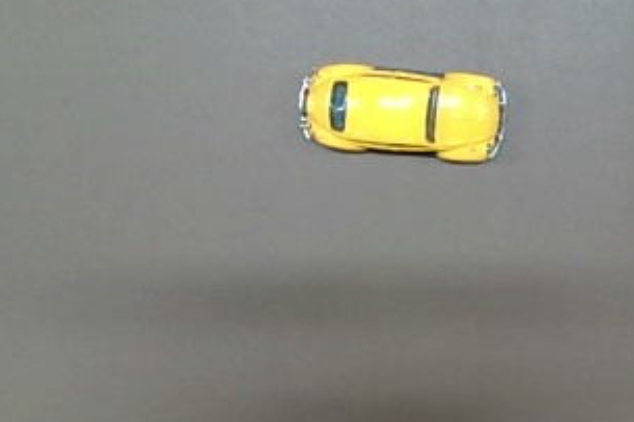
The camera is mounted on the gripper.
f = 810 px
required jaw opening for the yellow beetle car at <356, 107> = 0.043 m.
